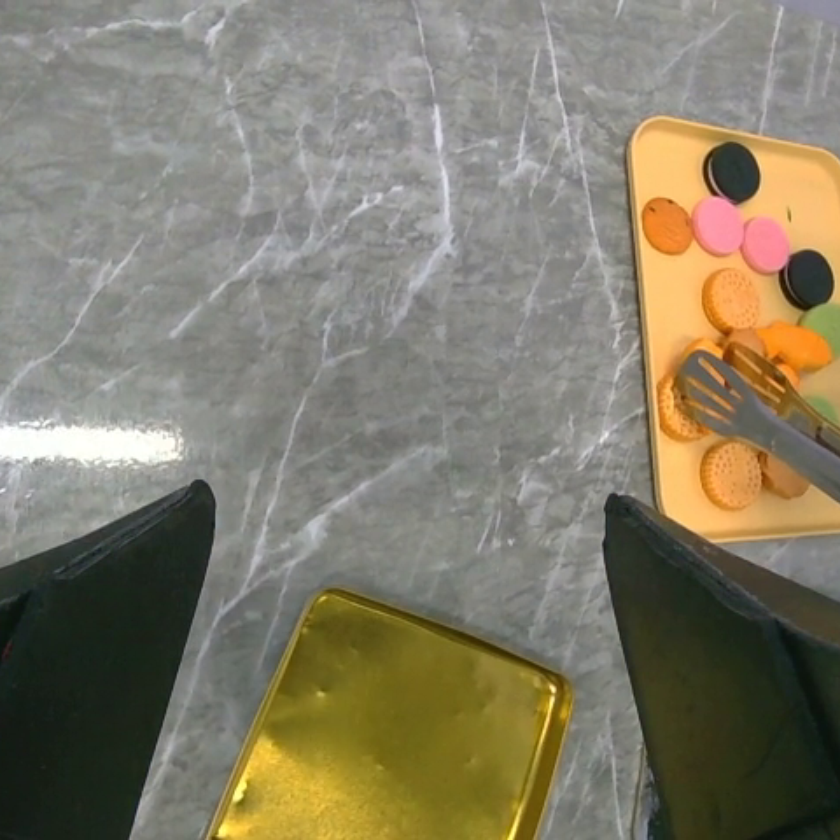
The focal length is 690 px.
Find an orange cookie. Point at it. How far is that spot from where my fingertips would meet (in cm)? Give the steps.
Where the fingertips would meet: pixel (406, 506), depth ≈ 14.9 cm
Orange cookie: pixel (667, 226), depth ≈ 48.9 cm
Ahead = object depth − fingertip depth = 48.9 − 14.9 = 34.0 cm
Right of the fingertips ≈ 17.4 cm
Down from the fingertips ≈ -15.9 cm
Straight-line distance = √(ahead² + right² + down²) = √(34.0² + 17.4² + (-15.9)²) = 41.4 cm
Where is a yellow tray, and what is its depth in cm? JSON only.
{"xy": [403, 727], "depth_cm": 38.3}
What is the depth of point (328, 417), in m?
0.393
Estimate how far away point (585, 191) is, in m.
0.478
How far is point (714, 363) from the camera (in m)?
0.439
